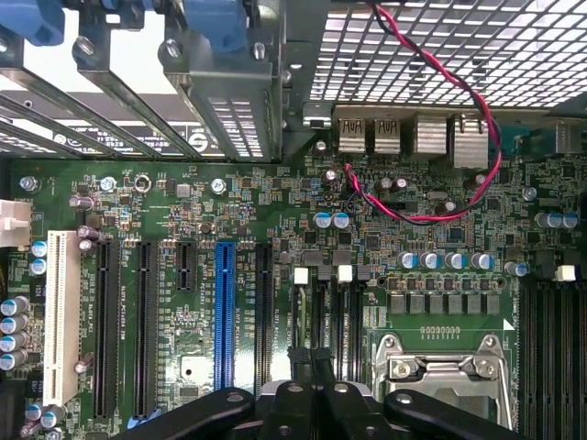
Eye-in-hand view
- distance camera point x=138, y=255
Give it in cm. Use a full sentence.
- The estimated depth of point x=138, y=255 from the camera is 19.0cm.
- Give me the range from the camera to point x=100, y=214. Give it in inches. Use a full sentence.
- Measured from the camera, point x=100, y=214 is 7.6in away.
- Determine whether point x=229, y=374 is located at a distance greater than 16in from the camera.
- nope
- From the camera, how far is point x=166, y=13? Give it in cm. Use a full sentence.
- Looking through the camera, point x=166, y=13 is about 8.5cm away.
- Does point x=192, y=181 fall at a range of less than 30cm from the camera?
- yep
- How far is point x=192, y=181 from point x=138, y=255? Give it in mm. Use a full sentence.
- The distance from point x=192, y=181 to point x=138, y=255 is 48mm.
